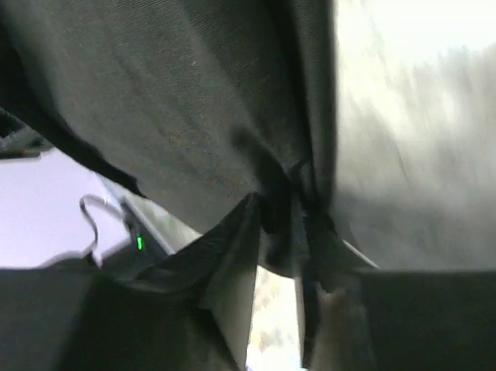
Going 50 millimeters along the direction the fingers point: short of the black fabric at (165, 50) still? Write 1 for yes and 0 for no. 0
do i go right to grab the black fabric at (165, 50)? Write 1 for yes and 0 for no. 0
